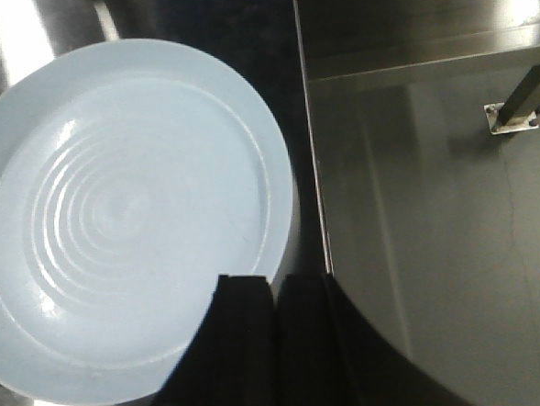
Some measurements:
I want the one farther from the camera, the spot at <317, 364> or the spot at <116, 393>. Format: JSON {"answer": "spot at <116, 393>"}
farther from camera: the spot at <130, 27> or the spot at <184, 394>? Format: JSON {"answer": "spot at <130, 27>"}
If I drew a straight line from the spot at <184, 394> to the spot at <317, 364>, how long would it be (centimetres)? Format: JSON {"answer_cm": 2.4}
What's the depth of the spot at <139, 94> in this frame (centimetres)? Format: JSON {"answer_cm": 25.2}
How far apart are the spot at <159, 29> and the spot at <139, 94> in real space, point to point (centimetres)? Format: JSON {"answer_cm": 4.9}
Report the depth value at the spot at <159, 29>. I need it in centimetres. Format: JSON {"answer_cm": 27.3}
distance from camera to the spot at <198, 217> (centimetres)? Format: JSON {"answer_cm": 24.3}
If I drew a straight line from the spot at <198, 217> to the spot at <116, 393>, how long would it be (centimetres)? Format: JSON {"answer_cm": 9.0}
